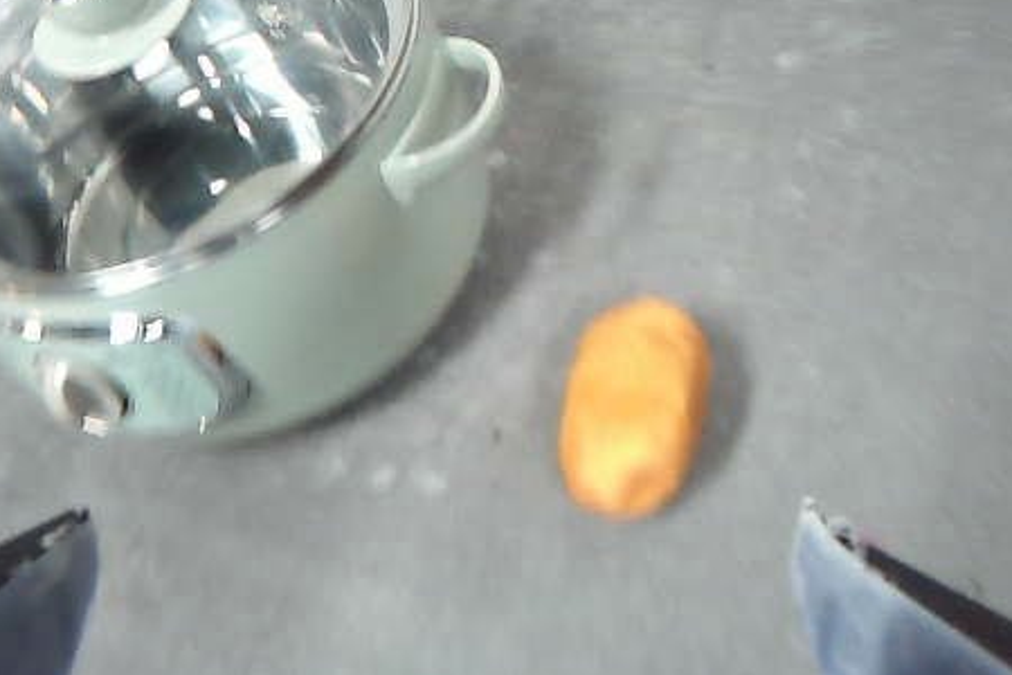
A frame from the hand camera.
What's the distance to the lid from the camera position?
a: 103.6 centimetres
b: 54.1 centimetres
b
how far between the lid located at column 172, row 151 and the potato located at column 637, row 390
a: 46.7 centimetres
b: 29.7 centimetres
b
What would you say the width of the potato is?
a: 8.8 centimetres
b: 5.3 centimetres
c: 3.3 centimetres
b
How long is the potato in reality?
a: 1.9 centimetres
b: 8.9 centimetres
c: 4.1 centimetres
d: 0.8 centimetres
b
